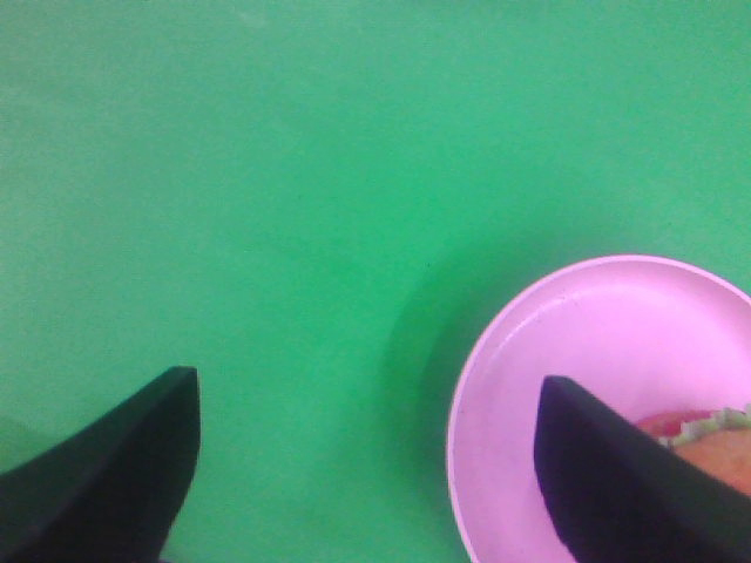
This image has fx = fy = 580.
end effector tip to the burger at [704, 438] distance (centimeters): 21
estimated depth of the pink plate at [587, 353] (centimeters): 32
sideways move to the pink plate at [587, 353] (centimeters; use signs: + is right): 12
